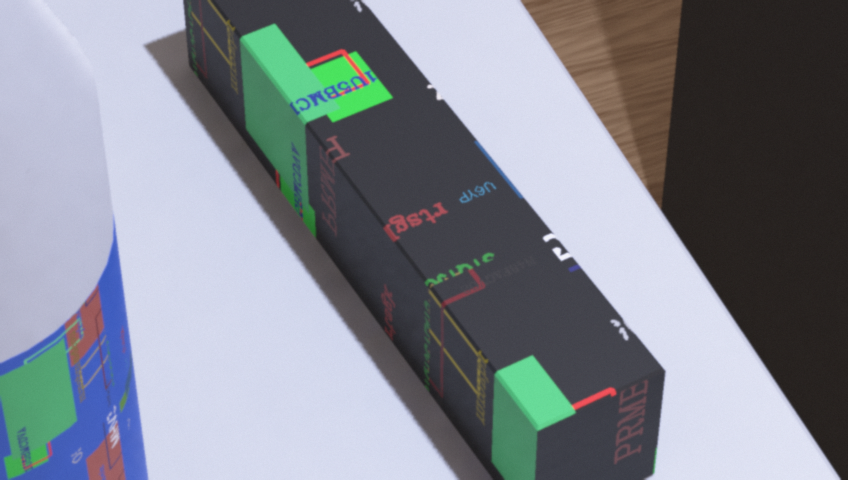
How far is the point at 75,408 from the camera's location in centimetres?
53.6

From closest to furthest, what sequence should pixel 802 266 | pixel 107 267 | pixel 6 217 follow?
1. pixel 6 217
2. pixel 107 267
3. pixel 802 266

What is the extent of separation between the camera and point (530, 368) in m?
0.646

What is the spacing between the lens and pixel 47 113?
19.25 inches

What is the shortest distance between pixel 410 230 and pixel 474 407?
49 mm

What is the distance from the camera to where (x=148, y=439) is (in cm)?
68.6

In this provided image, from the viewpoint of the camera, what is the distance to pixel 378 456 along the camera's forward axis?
0.682 m

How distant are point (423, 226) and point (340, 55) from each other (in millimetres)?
67

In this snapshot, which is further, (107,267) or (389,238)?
(389,238)

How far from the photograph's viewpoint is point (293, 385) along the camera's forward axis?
2.290 ft

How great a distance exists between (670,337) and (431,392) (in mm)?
68

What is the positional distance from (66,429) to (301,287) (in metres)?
0.189

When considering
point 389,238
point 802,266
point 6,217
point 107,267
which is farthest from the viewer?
point 802,266

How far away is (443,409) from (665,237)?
0.088 m

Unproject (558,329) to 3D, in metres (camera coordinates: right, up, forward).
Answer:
(0.033, -0.022, 0.654)

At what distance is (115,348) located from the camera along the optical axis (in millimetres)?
545

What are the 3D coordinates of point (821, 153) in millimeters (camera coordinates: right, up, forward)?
(226, 49, 1497)

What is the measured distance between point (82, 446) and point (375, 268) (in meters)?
0.164

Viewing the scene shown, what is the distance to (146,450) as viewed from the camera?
684 millimetres

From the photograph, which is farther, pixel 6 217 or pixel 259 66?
pixel 259 66

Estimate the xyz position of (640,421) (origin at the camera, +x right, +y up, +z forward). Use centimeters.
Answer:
(5.4, -4.5, 65.6)

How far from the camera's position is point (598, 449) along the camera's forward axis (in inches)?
25.77

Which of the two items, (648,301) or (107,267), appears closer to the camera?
(107,267)
